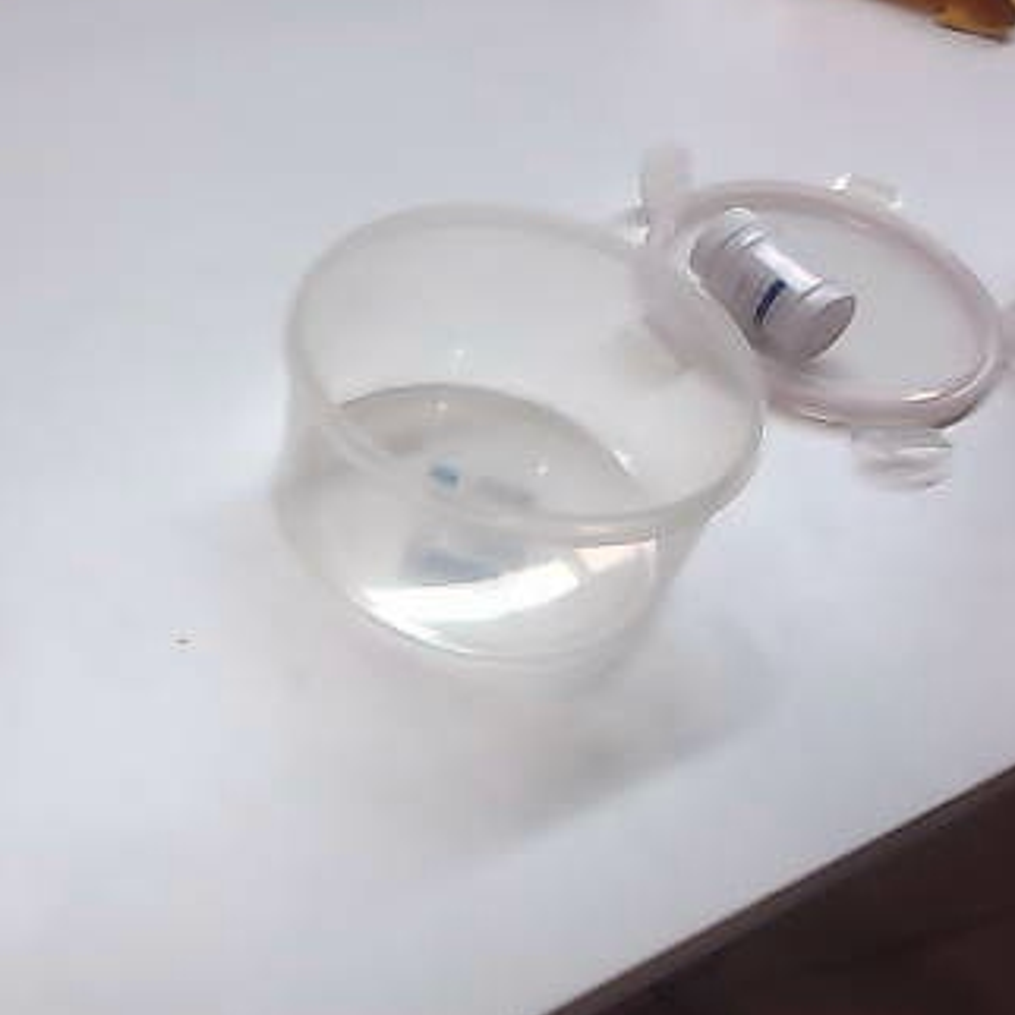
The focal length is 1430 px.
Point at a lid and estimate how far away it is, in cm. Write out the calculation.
Pixel: (940, 360)
Opposite edges: (644, 171), (983, 395)
Apparent size = √((983 − 644)² + (395 − 171)²) = 406 px
Actual size ≈ 18.2 cm
Depth = focal length × actual size / apparent size = 1430 × 18.2 / 406 = 64.1 cm
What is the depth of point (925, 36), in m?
0.798
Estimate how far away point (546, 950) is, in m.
0.401
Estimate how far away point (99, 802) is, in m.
0.411
